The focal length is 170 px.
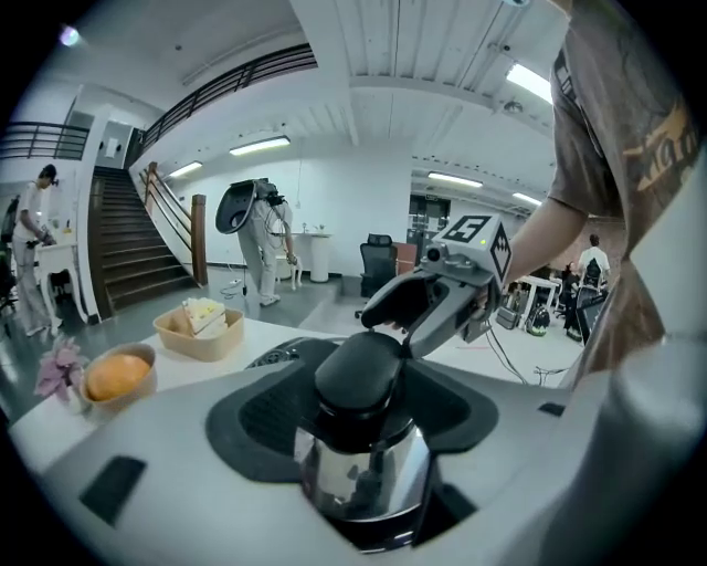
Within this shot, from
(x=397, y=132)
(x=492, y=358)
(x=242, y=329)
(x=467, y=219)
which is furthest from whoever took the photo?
(x=397, y=132)

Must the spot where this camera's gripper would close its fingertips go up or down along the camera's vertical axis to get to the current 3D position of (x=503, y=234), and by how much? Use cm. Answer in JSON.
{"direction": "up", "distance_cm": 10.9}

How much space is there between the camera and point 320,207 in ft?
9.01

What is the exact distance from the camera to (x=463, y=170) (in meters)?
2.90

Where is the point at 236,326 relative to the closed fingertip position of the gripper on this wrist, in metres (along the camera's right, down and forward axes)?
(-0.215, 0.027, 0.144)

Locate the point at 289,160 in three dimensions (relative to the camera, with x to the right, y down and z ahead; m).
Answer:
(-1.185, -2.241, 2.573)

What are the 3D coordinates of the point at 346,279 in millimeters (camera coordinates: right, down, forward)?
(-136, -42, 2960)

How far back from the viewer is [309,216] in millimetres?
2797

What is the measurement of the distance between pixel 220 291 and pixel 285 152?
2.71 metres

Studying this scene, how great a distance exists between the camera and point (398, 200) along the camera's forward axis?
2.63 m

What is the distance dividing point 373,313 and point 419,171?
165.85 inches

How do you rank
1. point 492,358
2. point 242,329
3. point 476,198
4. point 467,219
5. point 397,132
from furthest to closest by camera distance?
point 476,198 → point 397,132 → point 492,358 → point 242,329 → point 467,219

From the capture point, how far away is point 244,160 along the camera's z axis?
8.561ft

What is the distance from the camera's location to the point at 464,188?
3.63 m

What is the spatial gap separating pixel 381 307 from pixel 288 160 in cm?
351.8

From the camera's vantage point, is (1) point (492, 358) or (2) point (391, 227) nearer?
(1) point (492, 358)

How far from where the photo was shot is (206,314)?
0.21m

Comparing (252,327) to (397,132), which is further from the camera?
(397,132)

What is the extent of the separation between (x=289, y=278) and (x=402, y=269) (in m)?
1.87

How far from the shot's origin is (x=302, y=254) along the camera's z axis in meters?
2.62

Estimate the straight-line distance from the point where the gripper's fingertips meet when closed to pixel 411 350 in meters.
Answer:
0.04

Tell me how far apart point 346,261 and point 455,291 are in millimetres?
2830

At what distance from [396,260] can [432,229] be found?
3697 mm

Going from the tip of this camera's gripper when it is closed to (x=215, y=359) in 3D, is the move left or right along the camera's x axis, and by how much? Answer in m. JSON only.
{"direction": "left", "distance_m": 0.225}

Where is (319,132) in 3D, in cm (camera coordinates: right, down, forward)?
(-59.2, -259.6, 227.6)

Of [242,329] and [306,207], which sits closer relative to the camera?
[242,329]

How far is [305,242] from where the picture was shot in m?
2.58
